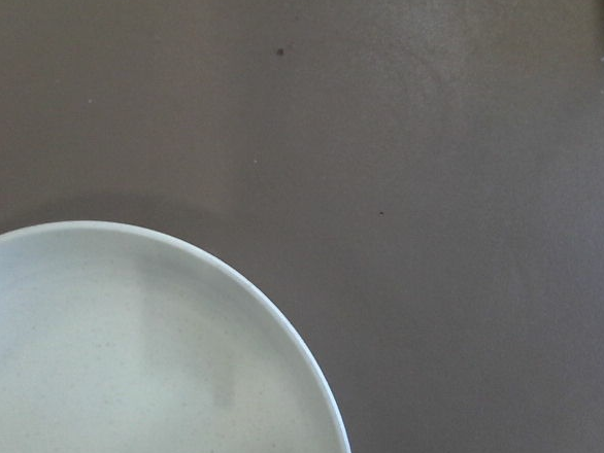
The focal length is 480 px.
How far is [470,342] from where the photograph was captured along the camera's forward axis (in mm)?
191

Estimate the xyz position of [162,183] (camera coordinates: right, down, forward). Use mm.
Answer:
(-60, -18, 203)

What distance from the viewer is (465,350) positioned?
0.627 ft

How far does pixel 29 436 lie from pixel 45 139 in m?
0.13

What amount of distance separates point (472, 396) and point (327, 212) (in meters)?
0.09

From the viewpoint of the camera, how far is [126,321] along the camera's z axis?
0.650 ft

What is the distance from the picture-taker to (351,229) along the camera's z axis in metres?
0.20

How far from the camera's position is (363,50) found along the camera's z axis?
200mm

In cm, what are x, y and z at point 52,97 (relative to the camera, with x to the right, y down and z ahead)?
(-11.0, -5.7, 20.8)

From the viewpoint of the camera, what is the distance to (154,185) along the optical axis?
203mm

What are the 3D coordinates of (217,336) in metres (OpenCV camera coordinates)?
(-0.034, 0.044, 0.193)

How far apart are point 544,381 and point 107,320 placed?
177 mm

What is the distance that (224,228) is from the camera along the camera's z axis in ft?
0.66

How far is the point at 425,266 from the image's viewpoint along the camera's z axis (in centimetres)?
19.4

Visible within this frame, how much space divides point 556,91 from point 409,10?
0.07m

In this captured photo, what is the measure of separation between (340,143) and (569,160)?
92 mm

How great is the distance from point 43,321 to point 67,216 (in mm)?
45

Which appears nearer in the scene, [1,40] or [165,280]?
[165,280]

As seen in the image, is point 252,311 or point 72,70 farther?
point 72,70

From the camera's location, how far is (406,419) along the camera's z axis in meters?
0.19
